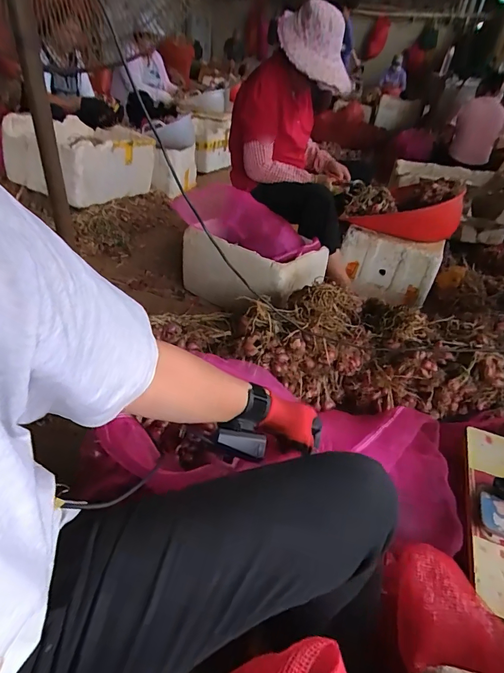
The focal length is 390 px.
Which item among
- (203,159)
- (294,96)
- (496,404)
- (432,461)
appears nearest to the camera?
(432,461)

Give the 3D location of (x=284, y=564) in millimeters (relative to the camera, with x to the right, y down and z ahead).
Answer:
(31, 224, 387)

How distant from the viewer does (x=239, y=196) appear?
1415 mm

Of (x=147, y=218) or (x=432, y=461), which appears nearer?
(x=432, y=461)

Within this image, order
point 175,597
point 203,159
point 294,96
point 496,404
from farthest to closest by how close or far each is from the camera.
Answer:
point 203,159, point 294,96, point 496,404, point 175,597

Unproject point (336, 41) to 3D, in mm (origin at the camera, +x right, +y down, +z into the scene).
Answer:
(245, -849, 1135)

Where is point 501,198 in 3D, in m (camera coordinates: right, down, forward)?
(1.132, -0.625, 1.785)

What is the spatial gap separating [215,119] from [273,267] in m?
1.768

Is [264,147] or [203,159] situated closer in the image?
[264,147]

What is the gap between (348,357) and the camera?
104.8 cm

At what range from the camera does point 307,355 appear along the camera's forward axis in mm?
1029

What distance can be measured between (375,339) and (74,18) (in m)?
2.340

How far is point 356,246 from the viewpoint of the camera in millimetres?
1546

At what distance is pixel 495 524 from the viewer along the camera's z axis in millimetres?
702

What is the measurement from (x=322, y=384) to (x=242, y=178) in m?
0.946

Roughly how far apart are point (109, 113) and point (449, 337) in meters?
2.205

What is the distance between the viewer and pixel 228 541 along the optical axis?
0.397 metres

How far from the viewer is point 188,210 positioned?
1422 mm

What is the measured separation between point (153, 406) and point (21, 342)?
21.7cm

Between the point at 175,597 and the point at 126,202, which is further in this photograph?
the point at 126,202

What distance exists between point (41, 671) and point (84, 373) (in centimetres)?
22.9

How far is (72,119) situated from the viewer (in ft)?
6.519

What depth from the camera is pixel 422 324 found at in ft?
3.583
